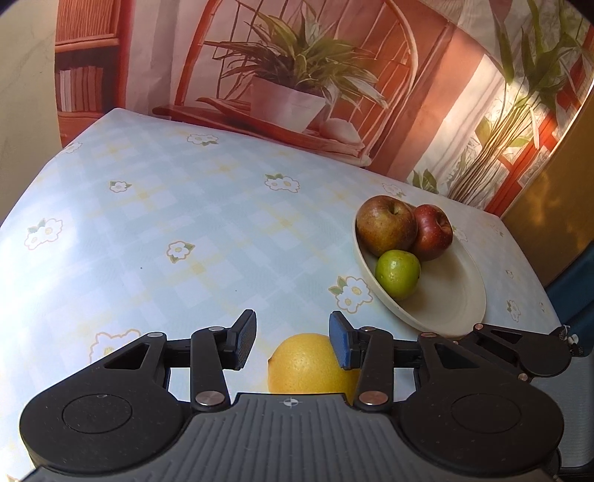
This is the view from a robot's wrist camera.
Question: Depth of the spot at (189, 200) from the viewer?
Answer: approx. 27.2 cm

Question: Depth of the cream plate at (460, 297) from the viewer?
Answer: approx. 29.7 cm

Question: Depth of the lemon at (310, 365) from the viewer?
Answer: approx. 14.0 cm

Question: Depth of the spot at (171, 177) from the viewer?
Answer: approx. 28.7 cm

